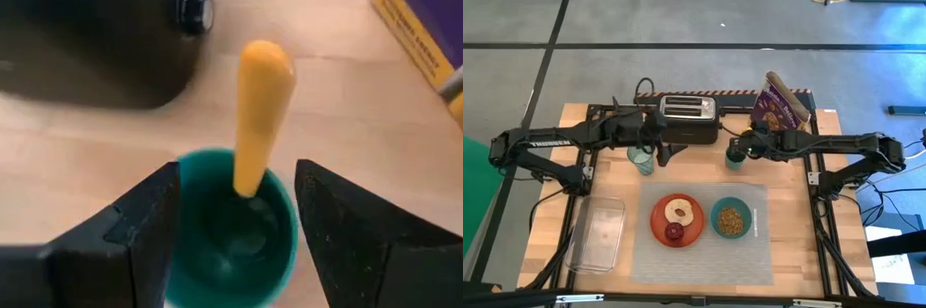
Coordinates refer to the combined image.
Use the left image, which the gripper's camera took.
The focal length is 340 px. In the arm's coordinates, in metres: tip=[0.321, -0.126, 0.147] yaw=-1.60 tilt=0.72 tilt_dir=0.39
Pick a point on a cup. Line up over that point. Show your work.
Cup: pixel (230, 235)
Spot straight below the gripper: (270, 192)
Gap right in the picture ≈ -0.036 m
Gap up in the picture ≈ -0.023 m
Picture right, in the arm's axes = (cos(yaw), sin(yaw)) = (cos(-1.60), sin(-1.60)) = (-0.029, -1.000)
Picture up, in the arm's axes = (-sin(yaw), cos(yaw)) = (1.000, -0.029)
Move = gap right * picture right + gap up * picture up = -0.036 * (-0.029, -1.000) + (-0.023) * (1.000, -0.029) = (-0.022, 0.037) m
Goal = tip + move = (0.321, -0.126) + (-0.022, 0.037) = (0.299, -0.089) m
Distance to move = sqrt((-0.022)^2 + 0.037^2) = 0.043 m
Already lined up (within 0.02 m)? 0.043 >= 0.02, so no
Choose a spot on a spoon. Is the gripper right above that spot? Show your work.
Spoon: pixel (258, 112)
Spot straight below the gripper: (270, 192)
Gap right in the picture ≈ 0.006 m (as if seen from straight overhead; perspective puts the point's pixel left of the landing spot)
Gap up in the picture ≈ 0.022 m
Picture right, in the arm's axes = (cos(yaw), sin(yaw)) = (cos(-1.60), sin(-1.60)) = (-0.029, -1.000)
Picture up, in the arm's axes = (-sin(yaw), cos(yaw)) = (1.000, -0.029)
Move = gap right * picture right + gap up * picture up = 0.006 * (-0.029, -1.000) + 0.022 * (1.000, -0.029) = (0.022, -0.007) m
Goal = tip + move = (0.321, -0.126) + (0.022, -0.007) = (0.343, -0.133) m
Distance to move = sqrt(0.022^2 + (-0.007)^2) = 0.023 m
Lined up (within 0.02 m)? 0.023 >= 0.02, so no
